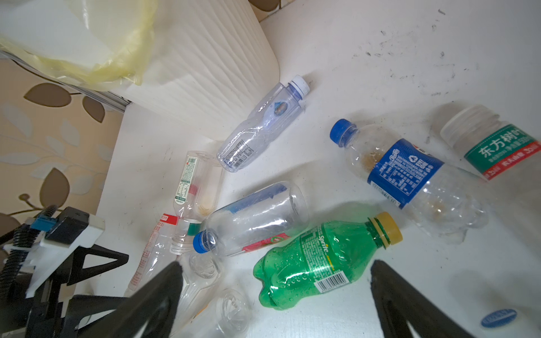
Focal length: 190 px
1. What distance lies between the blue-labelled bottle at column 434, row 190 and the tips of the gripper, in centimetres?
Close to 15.7 cm.
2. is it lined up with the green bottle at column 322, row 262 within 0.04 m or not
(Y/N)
N
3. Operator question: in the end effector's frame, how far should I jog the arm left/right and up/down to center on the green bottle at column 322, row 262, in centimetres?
Go 4.6 cm to the right and 7.8 cm down.
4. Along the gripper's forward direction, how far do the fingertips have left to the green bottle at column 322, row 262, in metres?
That'd be 0.067 m.
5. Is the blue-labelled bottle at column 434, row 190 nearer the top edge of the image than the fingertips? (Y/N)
Y.
